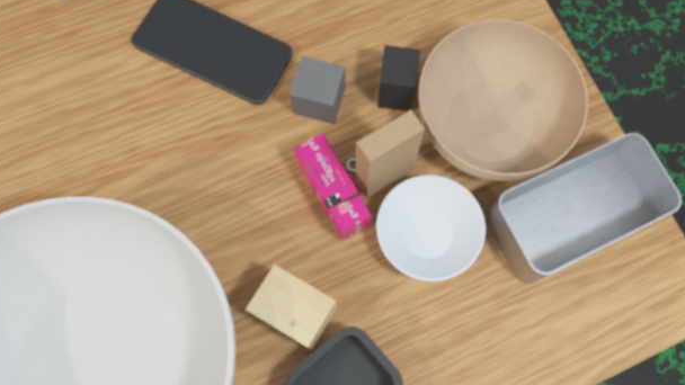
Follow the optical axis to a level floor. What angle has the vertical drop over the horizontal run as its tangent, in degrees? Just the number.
72
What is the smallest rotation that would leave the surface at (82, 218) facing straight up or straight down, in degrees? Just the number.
68
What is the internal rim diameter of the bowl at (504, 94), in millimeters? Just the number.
154
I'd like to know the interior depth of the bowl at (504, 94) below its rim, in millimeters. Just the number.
57
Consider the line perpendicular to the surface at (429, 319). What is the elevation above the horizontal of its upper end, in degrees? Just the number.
90
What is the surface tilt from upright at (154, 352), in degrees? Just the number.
90
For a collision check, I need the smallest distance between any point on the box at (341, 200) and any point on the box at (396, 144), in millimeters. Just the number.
9
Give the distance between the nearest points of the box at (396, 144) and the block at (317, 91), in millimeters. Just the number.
63
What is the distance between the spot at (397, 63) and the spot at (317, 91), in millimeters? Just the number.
80
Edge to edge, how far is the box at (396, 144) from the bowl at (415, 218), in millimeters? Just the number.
12
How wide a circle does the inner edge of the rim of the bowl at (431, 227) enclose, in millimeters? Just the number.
96
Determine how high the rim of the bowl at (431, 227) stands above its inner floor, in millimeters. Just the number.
26
